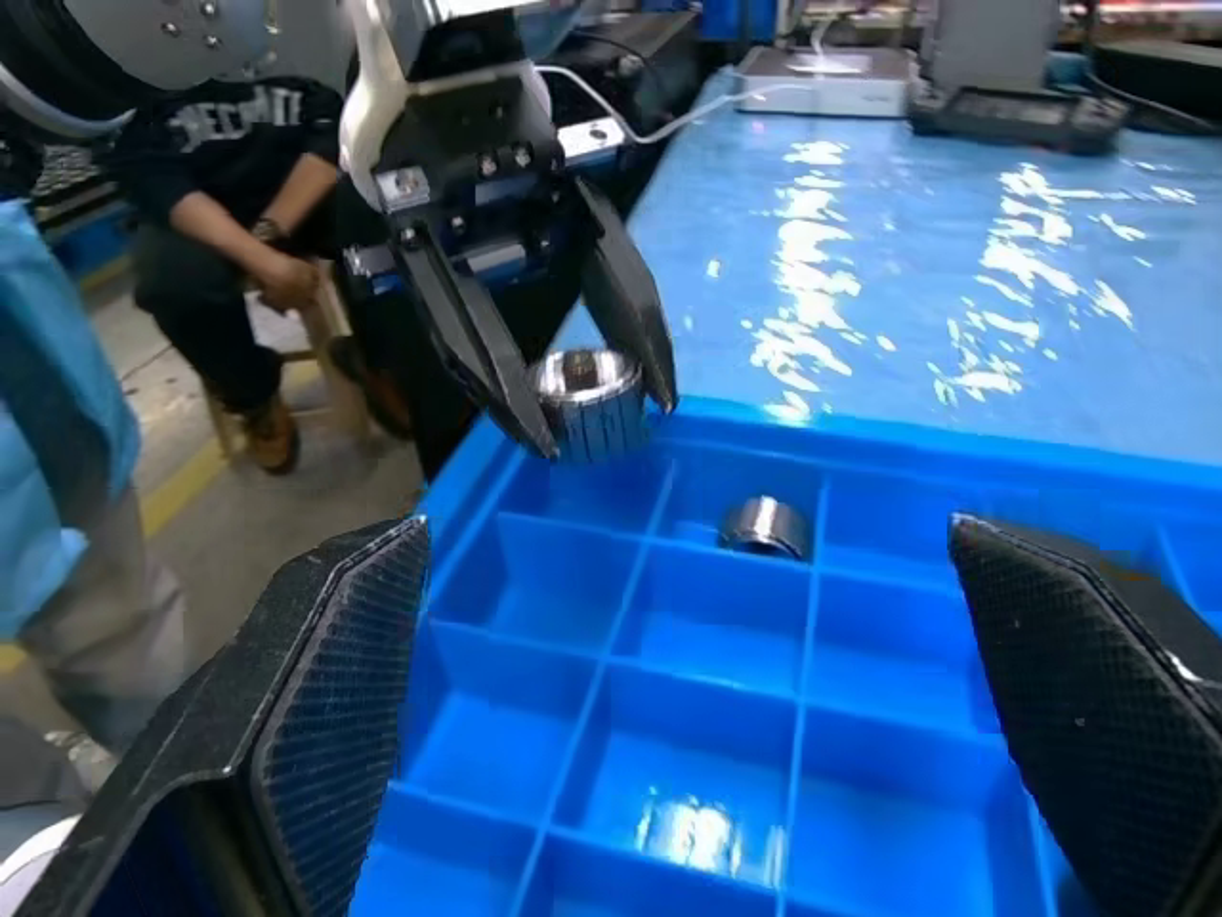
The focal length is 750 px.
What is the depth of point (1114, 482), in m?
0.226
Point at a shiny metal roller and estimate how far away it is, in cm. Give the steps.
Position in the image: (592, 390)
Endpoints: (583, 350), (600, 459)
Apparent span = sqrt((600 - 583)**2 + (459 - 350)**2) = 110 px
Actual span ~ 3.2 cm
Depth = focal length * actual span / apparent span = 750 * 3.2 / 110 = 21.8 cm
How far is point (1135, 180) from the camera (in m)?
0.614
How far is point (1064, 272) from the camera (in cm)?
47.3
